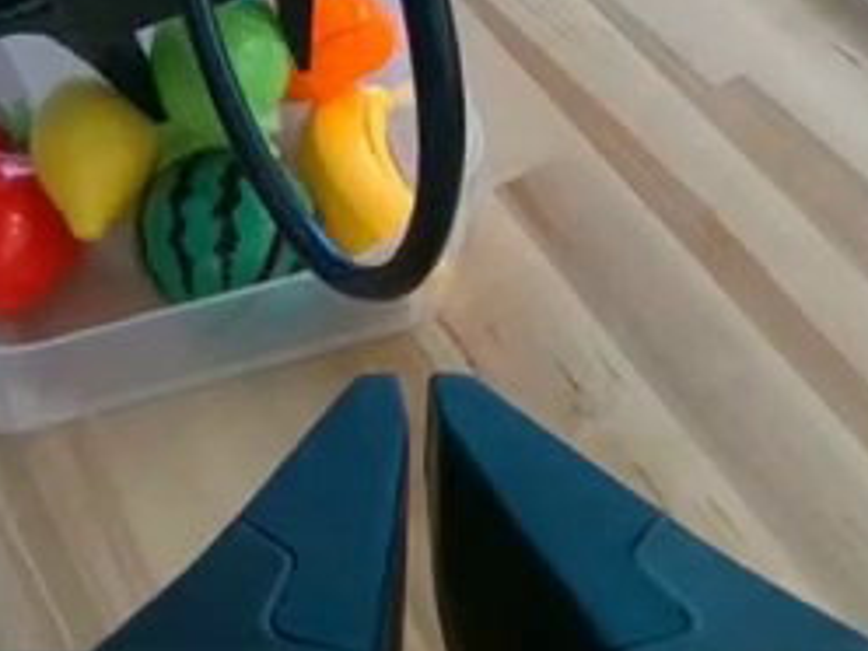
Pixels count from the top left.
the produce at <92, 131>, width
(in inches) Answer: From the image, the width of the produce at <92, 131> is estimated at 1.7 inches.
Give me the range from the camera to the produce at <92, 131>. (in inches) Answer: The depth of the produce at <92, 131> is 14.7 inches.
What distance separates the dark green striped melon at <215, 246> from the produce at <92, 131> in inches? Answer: The Euclidean distance from the dark green striped melon at <215, 246> to the produce at <92, 131> measures 2.2 inches.
